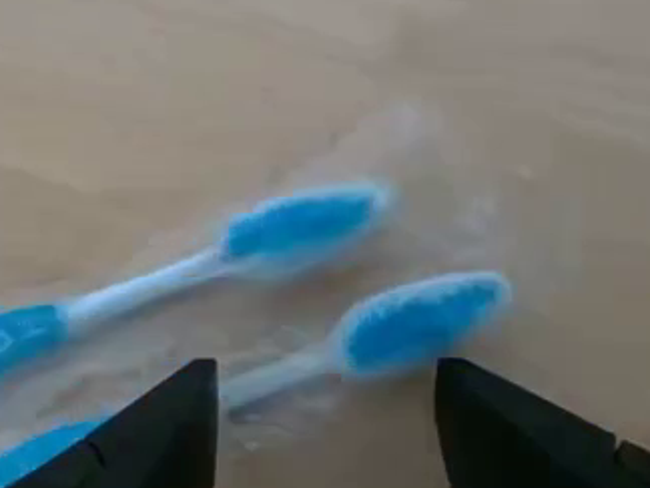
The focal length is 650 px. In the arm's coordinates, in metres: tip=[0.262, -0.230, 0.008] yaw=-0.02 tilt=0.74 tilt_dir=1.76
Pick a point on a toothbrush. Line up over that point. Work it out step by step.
Toothbrush: at (303, 227)
Where the gripper would land: (329, 385)
Offset right in the picture ≈ -0.005 m
Offset up in the picture ≈ 0.031 m
Picture right, in the arm's axes = (cos(yaw), sin(yaw)) = (cos(-0.02), sin(-0.02)) = (1.000, -0.020)
Picture up, in the arm's axes = (-sin(yaw), cos(yaw)) = (0.020, 1.000)
Move = offset right · picture right + offset up · picture up = -0.005 · (1.000, -0.020) + 0.031 · (0.020, 1.000) = (-0.004, 0.031) m
Goal = tip + move = (0.262, -0.230) + (-0.004, 0.031) = (0.258, -0.199) m
Length of the move = √((-0.004)² + 0.031²) = 0.031 m
Lined up to begin with (within 0.02 m)? 0.031 ≥ 0.02, so no
